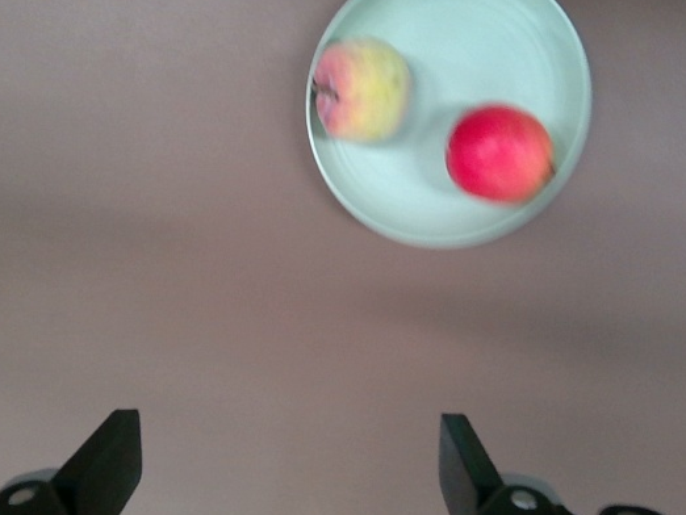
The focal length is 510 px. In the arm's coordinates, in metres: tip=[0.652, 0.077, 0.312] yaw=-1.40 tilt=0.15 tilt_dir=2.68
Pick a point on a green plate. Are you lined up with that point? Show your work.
Green plate: at (480, 34)
Going straight down, the gripper lands at: (343, 223)
Error right in the image ≈ 0.112 m
Error up in the image ≈ 0.160 m
Image right, in the arm's axes = (cos(yaw), sin(yaw)) = (cos(-1.40), sin(-1.40)) = (0.170, -0.985)
Image up, in the arm's axes = (-sin(yaw), cos(yaw)) = (0.985, 0.170)
Move = error right × image right + error up × image up = 0.112 × (0.170, -0.985) + 0.160 × (0.985, 0.170) = (0.177, -0.083) m
Goal = tip + move = (0.652, 0.077) + (0.177, -0.083) = (0.829, -0.006) m
Length of the move = √(0.177² + (-0.083)²) = 0.195 m
Lined up (within 0.02 m)? 0.195 ≥ 0.02, so no
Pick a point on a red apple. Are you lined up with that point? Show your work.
Red apple: at (498, 158)
Going straight down, the gripper lands at: (343, 223)
Error right in the image ≈ 0.117 m
Error up in the image ≈ 0.065 m
Image right, in the arm's axes = (cos(yaw), sin(yaw)) = (cos(-1.40), sin(-1.40)) = (0.170, -0.985)
Image up, in the arm's axes = (-sin(yaw), cos(yaw)) = (0.985, 0.170)
Move = error right × image right + error up × image up = 0.117 × (0.170, -0.985) + 0.065 × (0.985, 0.170) = (0.084, -0.104) m
Goal = tip + move = (0.652, 0.077) + (0.084, -0.104) = (0.736, -0.027) m
Length of the move = √(0.084² + (-0.104)²) = 0.134 m
Lined up (within 0.02 m)? 0.134 ≥ 0.02, so no
